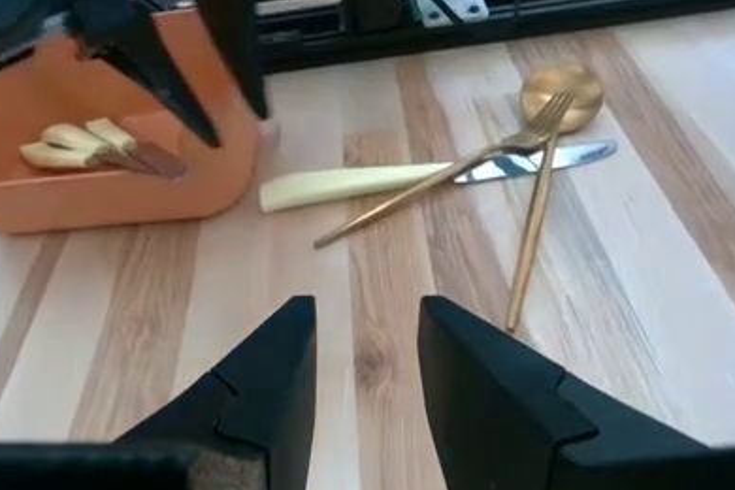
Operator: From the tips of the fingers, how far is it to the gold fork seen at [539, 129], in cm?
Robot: About 31.5 centimetres.
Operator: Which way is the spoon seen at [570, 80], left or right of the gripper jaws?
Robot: Right.
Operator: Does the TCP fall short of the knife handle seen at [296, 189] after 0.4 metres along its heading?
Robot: No.
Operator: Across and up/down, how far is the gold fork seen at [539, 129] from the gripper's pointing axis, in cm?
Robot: Right: 13.3 centimetres / down: 2.8 centimetres.
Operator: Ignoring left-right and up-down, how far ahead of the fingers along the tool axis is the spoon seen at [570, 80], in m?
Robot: About 0.296 metres.
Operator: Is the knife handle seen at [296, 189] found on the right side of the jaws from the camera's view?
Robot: No.
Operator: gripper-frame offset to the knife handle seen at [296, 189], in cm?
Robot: Left: 2.0 centimetres / down: 6.1 centimetres / forward: 26.1 centimetres.
